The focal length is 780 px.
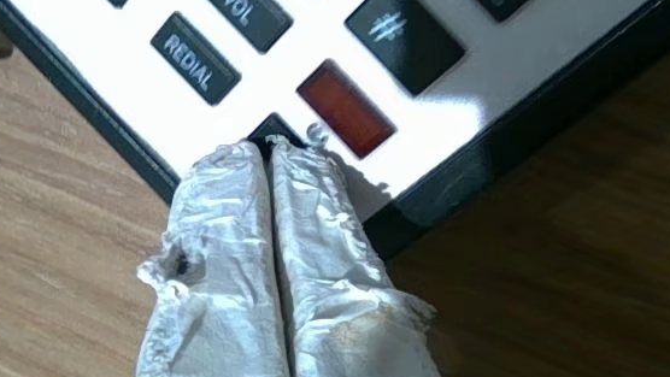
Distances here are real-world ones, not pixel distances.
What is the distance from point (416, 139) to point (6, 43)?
9.4cm

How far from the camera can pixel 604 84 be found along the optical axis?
0.353ft

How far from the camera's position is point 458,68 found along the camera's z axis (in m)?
0.110

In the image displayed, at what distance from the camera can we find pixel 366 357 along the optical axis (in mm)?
98

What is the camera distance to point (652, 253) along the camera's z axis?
0.144m

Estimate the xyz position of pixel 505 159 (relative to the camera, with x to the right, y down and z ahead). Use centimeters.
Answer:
(2.3, -0.4, 11.4)

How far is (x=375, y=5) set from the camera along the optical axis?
0.109 metres

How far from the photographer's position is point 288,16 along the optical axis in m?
0.112

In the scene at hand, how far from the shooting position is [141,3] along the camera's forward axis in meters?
0.117

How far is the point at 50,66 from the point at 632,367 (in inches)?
4.56

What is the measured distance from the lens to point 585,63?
0.349ft

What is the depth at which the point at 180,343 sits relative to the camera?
95 mm

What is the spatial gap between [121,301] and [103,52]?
0.217ft

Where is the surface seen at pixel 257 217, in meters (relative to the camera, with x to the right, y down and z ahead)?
(-0.012, 0.004, 0.112)

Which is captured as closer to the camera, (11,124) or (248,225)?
(248,225)

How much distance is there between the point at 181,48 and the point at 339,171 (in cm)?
3.1

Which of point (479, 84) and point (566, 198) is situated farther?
point (566, 198)

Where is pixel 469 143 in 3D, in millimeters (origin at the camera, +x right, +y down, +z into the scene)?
(18, -6, 114)

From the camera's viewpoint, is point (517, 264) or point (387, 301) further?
point (517, 264)

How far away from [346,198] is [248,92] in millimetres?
22
